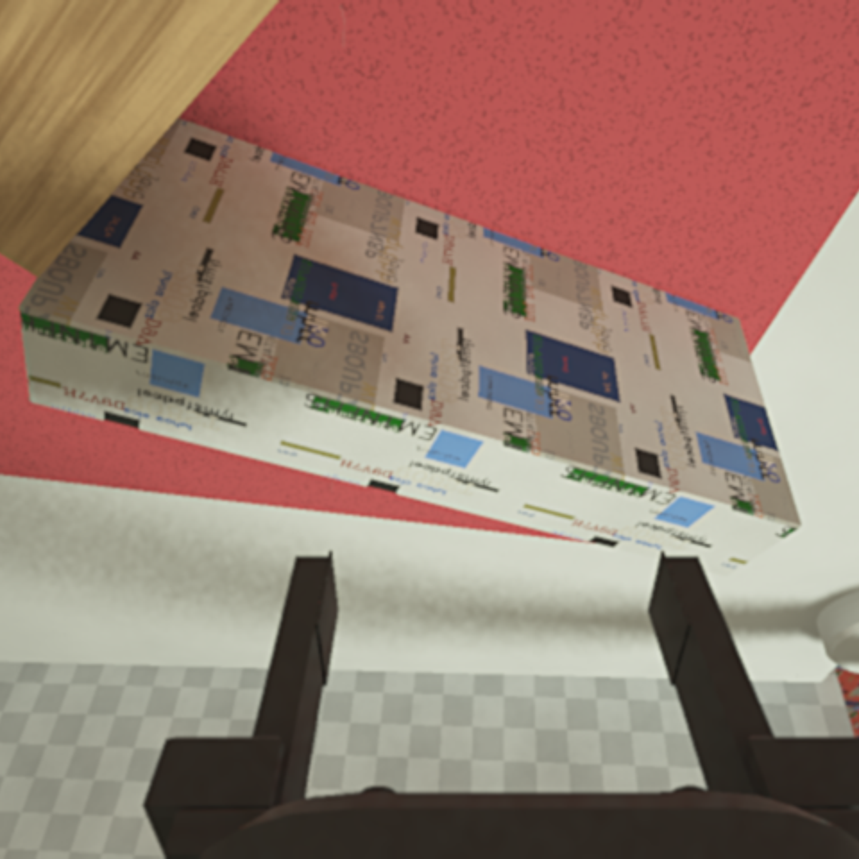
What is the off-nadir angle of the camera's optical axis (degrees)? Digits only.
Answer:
51
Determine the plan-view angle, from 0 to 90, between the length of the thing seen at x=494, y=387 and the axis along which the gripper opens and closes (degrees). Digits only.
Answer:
21
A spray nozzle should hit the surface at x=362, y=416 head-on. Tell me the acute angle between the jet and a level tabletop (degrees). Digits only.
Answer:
88
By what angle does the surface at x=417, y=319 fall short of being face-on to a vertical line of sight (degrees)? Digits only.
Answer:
90
